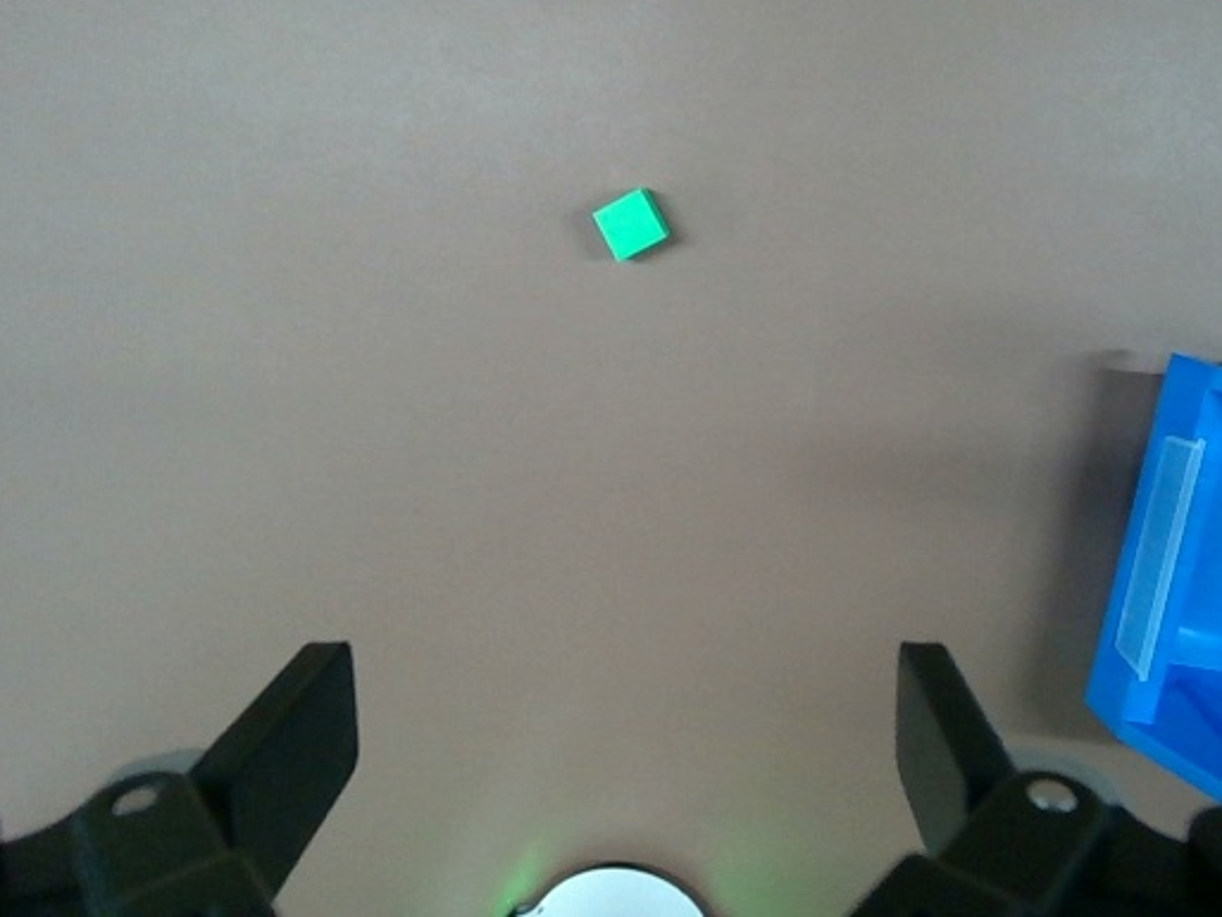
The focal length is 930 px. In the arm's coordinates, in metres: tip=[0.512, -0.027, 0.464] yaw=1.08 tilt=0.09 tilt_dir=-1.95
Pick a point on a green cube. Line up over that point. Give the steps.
Green cube: pixel (632, 225)
Spot straight below the gripper: (735, 378)
Error right in the image ≈ -0.061 m
Error up in the image ≈ 0.102 m
Image right, in the arm's axes = (cos(yaw), sin(yaw)) = (cos(1.08), sin(1.08)) = (0.471, 0.882)
Image up, in the arm's axes = (-sin(yaw), cos(yaw)) = (-0.882, 0.471)
Move = error right * image right + error up * image up = -0.061 * (0.471, 0.882) + 0.102 * (-0.882, 0.471) = (-0.119, -0.006) m
New position = tip + move = (0.512, -0.027) + (-0.119, -0.006) = (0.393, -0.033) m
Distance to move = sqrt((-0.119)^2 + (-0.006)^2) = 0.119 m
Lined up before moving (within 0.02 m)? 0.119 >= 0.02, so no
